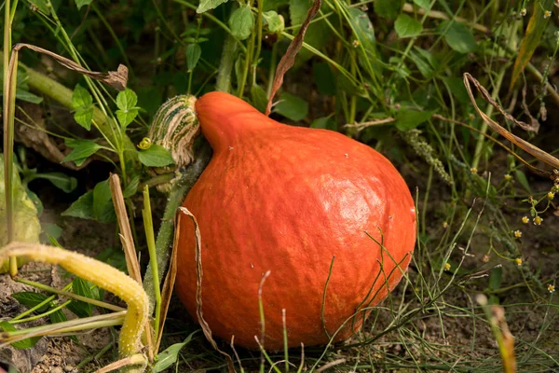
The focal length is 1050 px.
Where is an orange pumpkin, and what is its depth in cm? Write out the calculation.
Position in the image: (290, 228)
Endpoints: (200, 98), (359, 327)
Apparent size = sqrt((359 - 200)**2 + (327 - 98)**2) = 279 px
True size ~ 19.7 cm
Distance from the camera = focal length * true size / apparent size = 1050 * 19.7 / 279 = 74.1 cm
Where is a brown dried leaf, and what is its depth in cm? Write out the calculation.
Position in the image: (71, 64)
Endpoints: (15, 45), (126, 82)
Apparent size = sqrt((126 - 15)**2 + (82 - 45)**2) = 117 px
True size ~ 8.3 cm
Distance from the camera = focal length * true size / apparent size = 1050 * 8.3 / 117 = 74.5 cm
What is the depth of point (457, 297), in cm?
86.5
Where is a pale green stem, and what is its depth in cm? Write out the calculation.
Position in the image: (151, 255)
Endpoints: (145, 186), (158, 335)
Apparent size = sqrt((158 - 145)**2 + (335 - 186)**2) = 150 px
True size ~ 9.5 cm
Distance from the camera = focal length * true size / apparent size = 1050 * 9.5 / 150 = 66.5 cm
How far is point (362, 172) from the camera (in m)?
0.758
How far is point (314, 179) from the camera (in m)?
0.741
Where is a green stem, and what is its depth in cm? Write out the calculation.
Position in the image: (170, 218)
Endpoints: (151, 311), (205, 144)
Apparent size = sqrt((205 - 151)**2 + (311 - 144)**2) = 176 px
True size ~ 13.6 cm
Distance from the camera = focal length * true size / apparent size = 1050 * 13.6 / 176 = 81.1 cm
